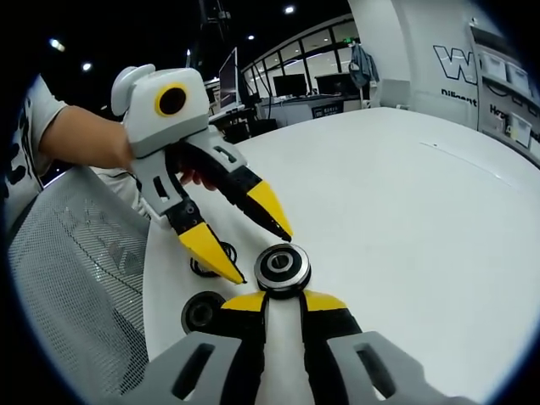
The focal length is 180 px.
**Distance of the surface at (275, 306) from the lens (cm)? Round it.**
approximately 12cm

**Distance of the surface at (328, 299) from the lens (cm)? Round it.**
approximately 9cm

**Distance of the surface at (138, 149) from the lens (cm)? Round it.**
approximately 11cm

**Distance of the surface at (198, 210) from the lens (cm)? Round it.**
approximately 12cm

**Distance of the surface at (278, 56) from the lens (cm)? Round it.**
approximately 330cm

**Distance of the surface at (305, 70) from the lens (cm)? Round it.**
approximately 310cm

